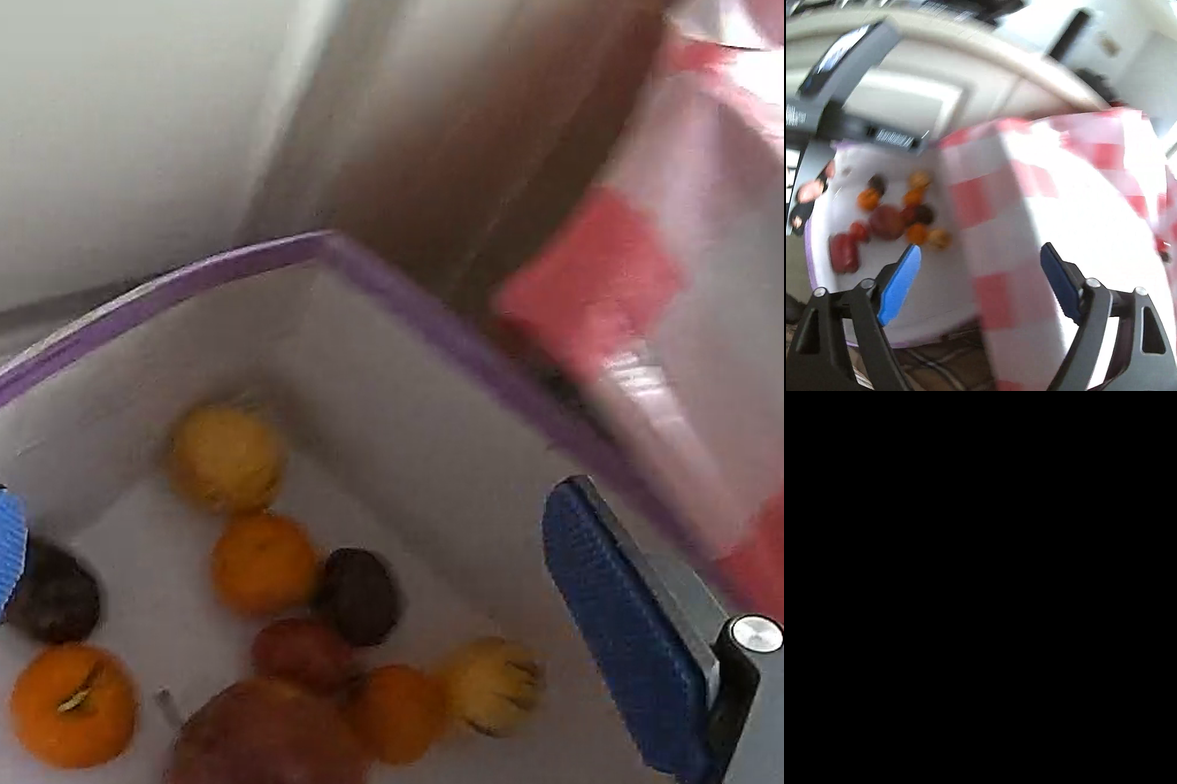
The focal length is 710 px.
I want to know how far the point at [539, 406] is from the camera. Reply in plain English. -> 249 mm or so.
Estimate the distance from the camera to the point at [17, 250]. Reply in plain English. -> Around 195 mm.
Could you work out the distance between the point at [516, 743] and the point at [661, 379]? Reply in plain English. -> ~203 mm
What depth would a depth sensor at the camera report for the point at [212, 720]? Reply in plain English. -> I'd estimate 207 mm.
